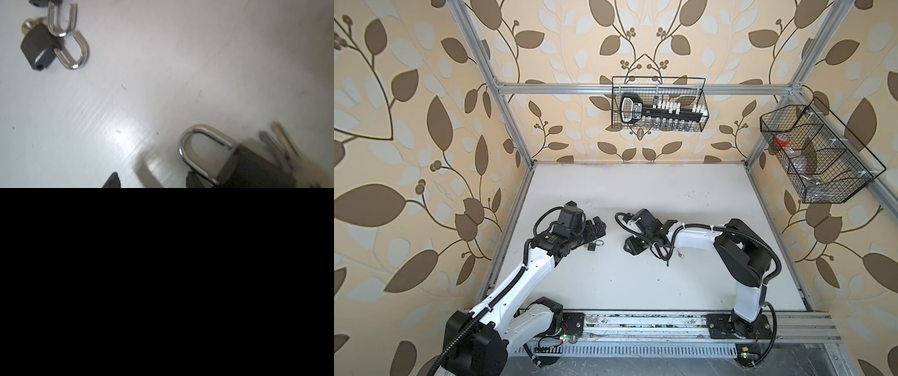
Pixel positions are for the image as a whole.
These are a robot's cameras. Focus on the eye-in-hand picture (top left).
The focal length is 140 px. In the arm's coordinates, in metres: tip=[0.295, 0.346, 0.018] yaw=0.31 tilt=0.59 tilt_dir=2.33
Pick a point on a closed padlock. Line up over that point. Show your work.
Closed padlock: at (250, 180)
Spot straight below the gripper: (157, 171)
Error right in the picture ≈ 0.057 m
Error up in the picture ≈ 0.006 m (as if seen from straight overhead; perspective puts the point's pixel below the landing spot)
Picture right, in the arm's axes = (cos(yaw), sin(yaw)) = (cos(0.31), sin(0.31)) = (0.952, 0.305)
Picture up, in the arm's axes = (-sin(yaw), cos(yaw)) = (-0.305, 0.952)
Move = error right × picture right + error up × picture up = 0.057 × (0.952, 0.305) + 0.006 × (-0.305, 0.952) = (0.052, 0.023) m
New position = tip + move = (0.295, 0.346) + (0.052, 0.023) = (0.347, 0.369) m
Length of the move = √(0.052² + 0.023²) = 0.057 m
Lined up already (within 0.02 m)? 0.057 ≥ 0.02, so no
